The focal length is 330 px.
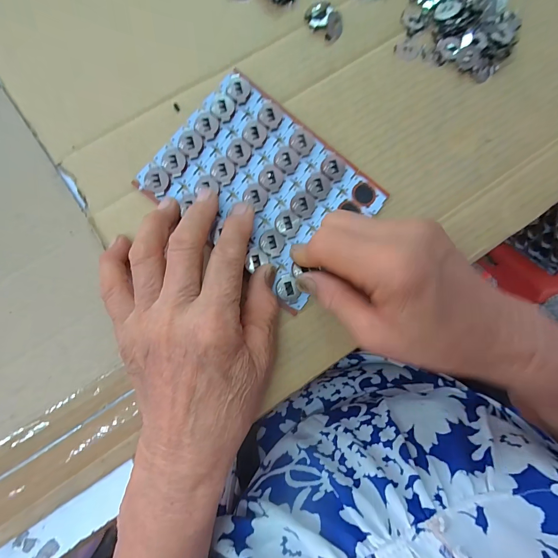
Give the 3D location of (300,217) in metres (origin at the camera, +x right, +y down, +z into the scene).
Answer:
(0.015, -0.045, 0.235)

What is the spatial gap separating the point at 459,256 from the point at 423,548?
16.1cm

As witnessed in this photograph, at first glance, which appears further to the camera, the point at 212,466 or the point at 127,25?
the point at 127,25

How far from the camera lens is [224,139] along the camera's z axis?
239 mm

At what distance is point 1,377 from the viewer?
0.21 m

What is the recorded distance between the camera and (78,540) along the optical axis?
8.30 inches

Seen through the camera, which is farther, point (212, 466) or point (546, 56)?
point (546, 56)

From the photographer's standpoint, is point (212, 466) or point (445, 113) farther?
point (445, 113)

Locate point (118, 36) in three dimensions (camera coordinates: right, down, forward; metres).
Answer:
(-0.144, -0.217, 0.291)

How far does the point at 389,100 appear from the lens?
252 millimetres

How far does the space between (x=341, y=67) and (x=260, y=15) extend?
7.8 cm

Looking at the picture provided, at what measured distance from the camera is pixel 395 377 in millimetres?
337

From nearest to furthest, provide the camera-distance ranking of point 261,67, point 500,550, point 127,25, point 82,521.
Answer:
1. point 500,550
2. point 82,521
3. point 261,67
4. point 127,25

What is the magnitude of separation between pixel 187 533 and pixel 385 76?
334 millimetres

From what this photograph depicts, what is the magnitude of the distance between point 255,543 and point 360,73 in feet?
1.14

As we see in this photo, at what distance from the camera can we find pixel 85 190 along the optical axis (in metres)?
0.23

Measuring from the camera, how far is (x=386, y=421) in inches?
10.01

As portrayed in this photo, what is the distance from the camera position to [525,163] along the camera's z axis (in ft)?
0.85

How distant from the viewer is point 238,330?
0.18m

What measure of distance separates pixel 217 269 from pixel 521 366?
0.17m

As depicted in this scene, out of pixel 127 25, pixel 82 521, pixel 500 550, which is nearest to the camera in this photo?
pixel 500 550

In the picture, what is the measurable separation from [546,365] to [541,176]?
0.550ft

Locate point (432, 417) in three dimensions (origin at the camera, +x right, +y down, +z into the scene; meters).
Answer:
(0.119, 0.107, 0.251)
